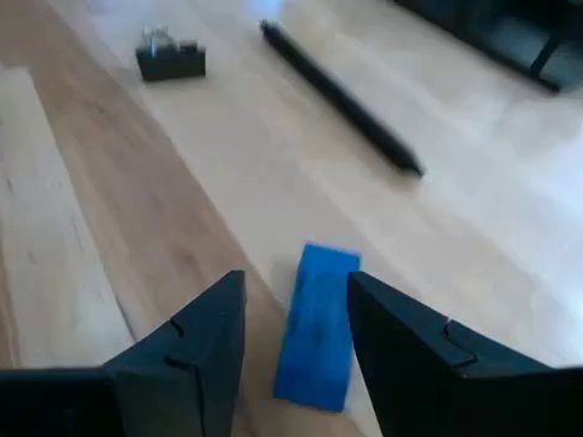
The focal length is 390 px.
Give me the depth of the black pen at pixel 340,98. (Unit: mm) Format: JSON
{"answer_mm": 198}

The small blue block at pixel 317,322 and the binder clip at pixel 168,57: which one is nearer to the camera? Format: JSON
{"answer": "small blue block"}

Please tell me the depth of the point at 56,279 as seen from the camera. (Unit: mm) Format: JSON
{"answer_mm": 118}

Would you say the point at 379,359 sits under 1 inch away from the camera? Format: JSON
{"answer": false}

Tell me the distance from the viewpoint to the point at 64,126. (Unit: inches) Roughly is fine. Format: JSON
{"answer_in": 6}

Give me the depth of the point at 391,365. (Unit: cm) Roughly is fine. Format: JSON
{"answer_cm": 8}

